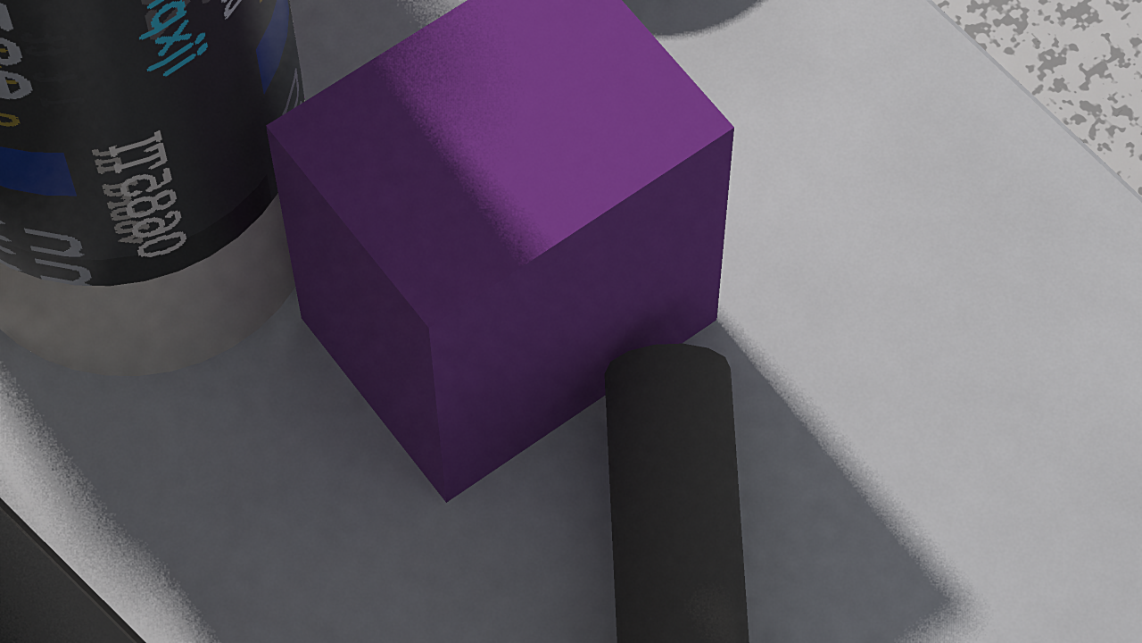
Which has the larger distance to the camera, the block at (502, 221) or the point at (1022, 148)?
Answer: The point at (1022, 148).
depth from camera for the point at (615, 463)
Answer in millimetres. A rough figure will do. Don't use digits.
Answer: Five hundred eighty-two millimetres.
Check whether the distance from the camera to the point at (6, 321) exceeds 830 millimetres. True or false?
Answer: False.
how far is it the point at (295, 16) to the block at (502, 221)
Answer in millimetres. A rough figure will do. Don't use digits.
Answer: One hundred thirty millimetres.
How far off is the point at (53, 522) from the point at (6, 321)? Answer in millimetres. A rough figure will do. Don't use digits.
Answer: Forty-two millimetres.
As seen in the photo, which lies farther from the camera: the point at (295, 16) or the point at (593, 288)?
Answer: The point at (295, 16).
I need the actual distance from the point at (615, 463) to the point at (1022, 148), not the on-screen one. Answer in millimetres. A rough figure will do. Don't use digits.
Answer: One hundred nineteen millimetres.
